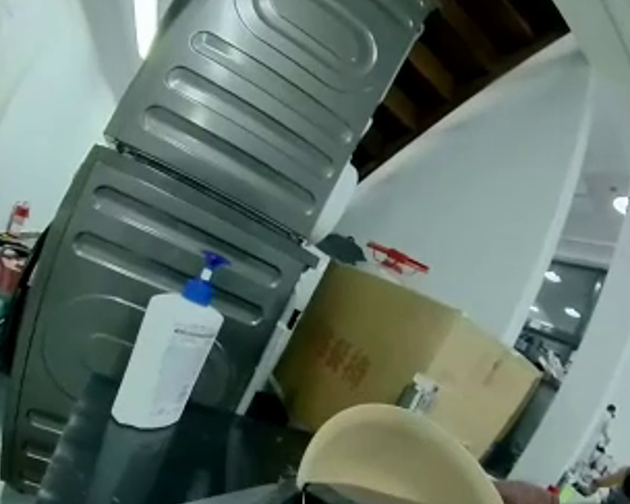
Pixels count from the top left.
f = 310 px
Q: Which one is more distant from the lens: point (539, 127) or point (216, 233)?
A) point (539, 127)
B) point (216, 233)
A: A
Q: Which one is more distant from the lens: point (351, 231) or point (533, 185)?
A) point (533, 185)
B) point (351, 231)
A: B
Q: Which one is more distant from the lens: point (19, 457) or point (517, 179)?
A) point (19, 457)
B) point (517, 179)
A: B
Q: If I'm looking through this camera, how far away is point (583, 415)?
A) 4 feet
B) 6 feet
C) 8 feet
A: A
